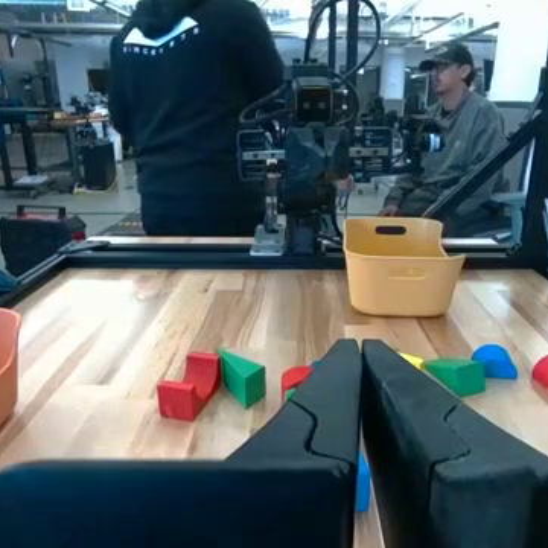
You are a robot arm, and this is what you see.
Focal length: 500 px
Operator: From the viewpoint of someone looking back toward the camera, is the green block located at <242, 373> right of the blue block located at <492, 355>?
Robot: Yes.
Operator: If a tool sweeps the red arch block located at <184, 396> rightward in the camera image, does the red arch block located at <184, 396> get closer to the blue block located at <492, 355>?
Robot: Yes.
